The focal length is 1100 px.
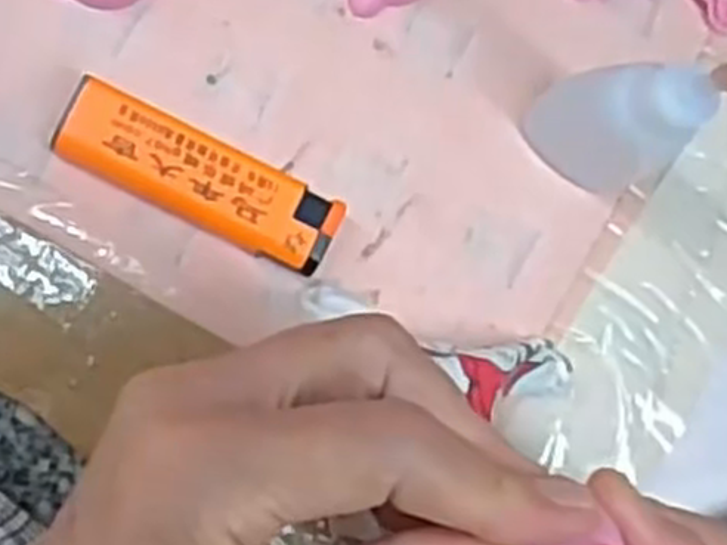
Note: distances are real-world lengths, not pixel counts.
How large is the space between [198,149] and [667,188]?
142 millimetres

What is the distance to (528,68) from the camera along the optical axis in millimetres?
332

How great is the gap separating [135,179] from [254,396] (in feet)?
0.31

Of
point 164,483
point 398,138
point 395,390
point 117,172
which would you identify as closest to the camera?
point 164,483

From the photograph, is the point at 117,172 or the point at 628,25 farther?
the point at 628,25

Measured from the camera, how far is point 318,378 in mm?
225

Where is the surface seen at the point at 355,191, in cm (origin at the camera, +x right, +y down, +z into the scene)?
(-0.3, -2.3, 31.6)

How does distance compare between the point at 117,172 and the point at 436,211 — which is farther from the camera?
the point at 436,211

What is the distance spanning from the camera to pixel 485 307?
1.062 feet

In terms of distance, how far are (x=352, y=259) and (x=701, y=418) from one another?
0.364 ft

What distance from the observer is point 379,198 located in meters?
0.32

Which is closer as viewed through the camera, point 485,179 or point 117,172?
point 117,172

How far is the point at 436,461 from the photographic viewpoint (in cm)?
20.5

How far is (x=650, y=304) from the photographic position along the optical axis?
1.104 feet

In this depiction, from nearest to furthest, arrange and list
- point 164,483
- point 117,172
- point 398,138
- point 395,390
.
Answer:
point 164,483, point 395,390, point 117,172, point 398,138

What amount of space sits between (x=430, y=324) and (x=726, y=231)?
95mm

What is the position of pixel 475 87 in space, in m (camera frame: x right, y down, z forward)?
(0.032, -0.055, 0.329)

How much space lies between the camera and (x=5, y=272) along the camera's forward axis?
289 mm

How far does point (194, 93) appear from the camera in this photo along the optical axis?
12.08 inches

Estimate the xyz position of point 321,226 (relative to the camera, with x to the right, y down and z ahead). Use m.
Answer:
(-0.012, -0.013, 0.302)

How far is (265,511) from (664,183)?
19.2 centimetres

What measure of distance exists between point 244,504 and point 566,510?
0.06 meters

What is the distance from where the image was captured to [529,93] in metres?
0.33
